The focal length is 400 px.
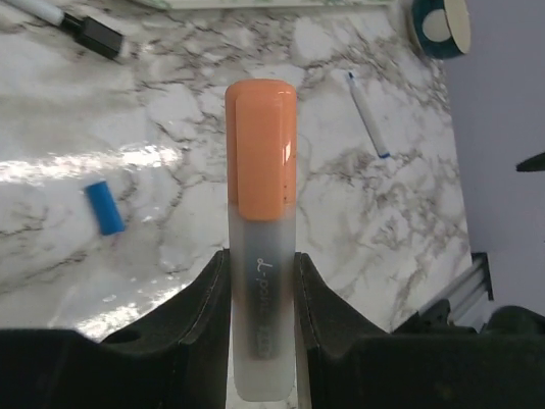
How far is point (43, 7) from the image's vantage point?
215 millimetres

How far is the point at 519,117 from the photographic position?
65.9 centimetres

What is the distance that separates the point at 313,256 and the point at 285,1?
0.237 m

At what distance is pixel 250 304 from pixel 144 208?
13.9 centimetres

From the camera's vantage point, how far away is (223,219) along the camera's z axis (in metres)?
0.300

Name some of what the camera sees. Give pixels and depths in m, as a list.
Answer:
- frosted pen (261, 354): 0.144 m
- loose blue cap (104, 208): 0.228 m

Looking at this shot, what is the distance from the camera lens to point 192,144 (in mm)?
286

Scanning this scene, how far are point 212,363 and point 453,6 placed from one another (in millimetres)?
620

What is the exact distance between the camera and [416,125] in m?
0.574

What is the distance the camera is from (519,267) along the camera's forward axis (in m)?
0.695

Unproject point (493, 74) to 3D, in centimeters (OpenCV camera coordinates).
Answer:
(38.0, -22.3, 67.7)

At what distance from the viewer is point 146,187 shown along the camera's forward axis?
25.7 cm

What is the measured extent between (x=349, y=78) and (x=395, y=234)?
198 mm

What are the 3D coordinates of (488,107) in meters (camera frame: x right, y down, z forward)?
(0.378, -0.170, 0.689)

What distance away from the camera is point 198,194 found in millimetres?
286

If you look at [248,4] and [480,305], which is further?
[480,305]

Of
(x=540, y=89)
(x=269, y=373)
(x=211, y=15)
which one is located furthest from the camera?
(x=540, y=89)

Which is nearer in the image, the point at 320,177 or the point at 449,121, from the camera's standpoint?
the point at 320,177
